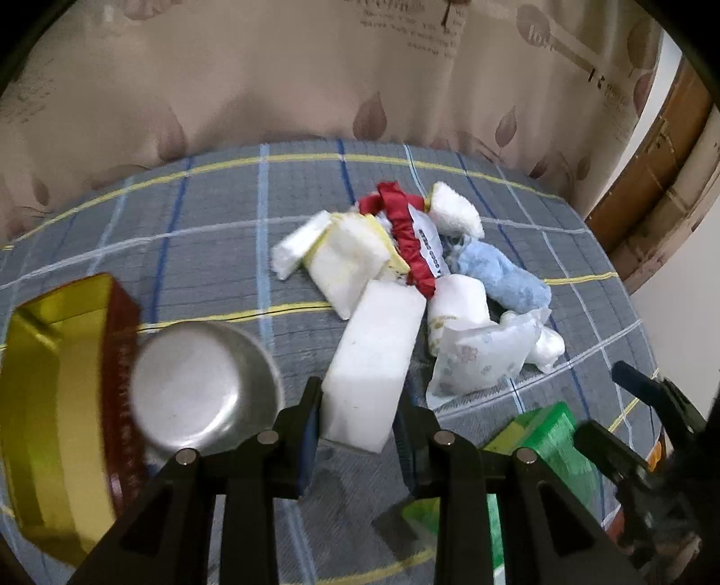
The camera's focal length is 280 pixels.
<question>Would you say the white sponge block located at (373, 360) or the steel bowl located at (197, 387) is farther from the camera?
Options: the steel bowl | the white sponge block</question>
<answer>the steel bowl</answer>
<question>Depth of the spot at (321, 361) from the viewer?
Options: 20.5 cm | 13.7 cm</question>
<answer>20.5 cm</answer>
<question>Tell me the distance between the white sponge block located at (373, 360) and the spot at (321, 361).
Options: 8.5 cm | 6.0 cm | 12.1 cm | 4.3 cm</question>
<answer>12.1 cm</answer>
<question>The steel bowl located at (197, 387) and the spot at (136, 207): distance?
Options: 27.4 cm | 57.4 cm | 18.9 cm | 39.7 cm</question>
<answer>27.4 cm</answer>
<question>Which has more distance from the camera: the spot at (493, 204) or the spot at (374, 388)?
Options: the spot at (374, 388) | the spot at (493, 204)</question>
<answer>the spot at (493, 204)</answer>
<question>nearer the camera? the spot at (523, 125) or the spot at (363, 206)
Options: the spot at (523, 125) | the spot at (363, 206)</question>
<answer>the spot at (363, 206)</answer>
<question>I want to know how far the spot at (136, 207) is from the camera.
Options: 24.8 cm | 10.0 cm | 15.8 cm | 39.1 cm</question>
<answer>24.8 cm</answer>
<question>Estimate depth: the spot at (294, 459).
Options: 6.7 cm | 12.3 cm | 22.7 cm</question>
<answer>6.7 cm</answer>
